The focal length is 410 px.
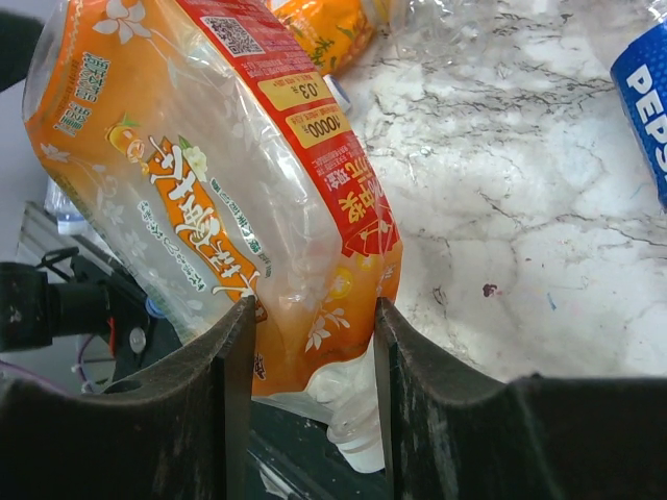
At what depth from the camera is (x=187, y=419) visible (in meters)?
0.076

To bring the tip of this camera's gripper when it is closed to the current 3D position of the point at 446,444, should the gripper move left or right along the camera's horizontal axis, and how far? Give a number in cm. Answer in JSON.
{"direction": "right", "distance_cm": 2.1}

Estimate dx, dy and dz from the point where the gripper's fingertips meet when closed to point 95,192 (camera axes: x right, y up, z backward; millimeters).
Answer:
(-90, 44, -12)

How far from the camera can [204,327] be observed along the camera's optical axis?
16.9 centimetres

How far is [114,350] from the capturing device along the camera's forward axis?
0.491 m

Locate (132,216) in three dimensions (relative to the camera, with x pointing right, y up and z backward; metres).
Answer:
(-0.079, 0.014, -0.157)

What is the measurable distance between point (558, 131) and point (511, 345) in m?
0.133

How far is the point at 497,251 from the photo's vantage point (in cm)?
25.9

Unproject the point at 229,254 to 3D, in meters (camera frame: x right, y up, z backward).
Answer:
(-0.037, -0.001, -0.140)

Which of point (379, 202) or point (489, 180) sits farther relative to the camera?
point (489, 180)

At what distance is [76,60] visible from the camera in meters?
0.123

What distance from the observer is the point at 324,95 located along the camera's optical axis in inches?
5.02

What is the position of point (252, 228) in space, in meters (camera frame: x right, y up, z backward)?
(-0.026, 0.008, -0.128)

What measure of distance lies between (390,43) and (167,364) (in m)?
0.293

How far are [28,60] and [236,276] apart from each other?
130 mm

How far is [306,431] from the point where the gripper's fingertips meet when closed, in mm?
229

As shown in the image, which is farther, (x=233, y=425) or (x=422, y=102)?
(x=422, y=102)

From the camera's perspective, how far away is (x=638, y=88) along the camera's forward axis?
18.1cm

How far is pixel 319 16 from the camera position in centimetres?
27.4

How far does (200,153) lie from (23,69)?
0.108 m

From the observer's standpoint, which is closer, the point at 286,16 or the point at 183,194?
the point at 183,194

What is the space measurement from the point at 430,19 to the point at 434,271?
0.588ft

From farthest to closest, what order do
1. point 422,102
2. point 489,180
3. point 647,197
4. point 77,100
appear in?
point 422,102 → point 489,180 → point 647,197 → point 77,100

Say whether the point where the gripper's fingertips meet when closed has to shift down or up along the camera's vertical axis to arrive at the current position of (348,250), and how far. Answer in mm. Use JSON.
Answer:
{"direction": "up", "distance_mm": 20}

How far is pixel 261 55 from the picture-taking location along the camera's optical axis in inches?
4.60

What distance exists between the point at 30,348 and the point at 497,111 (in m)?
0.478

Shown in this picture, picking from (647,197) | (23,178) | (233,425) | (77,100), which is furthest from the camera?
(23,178)
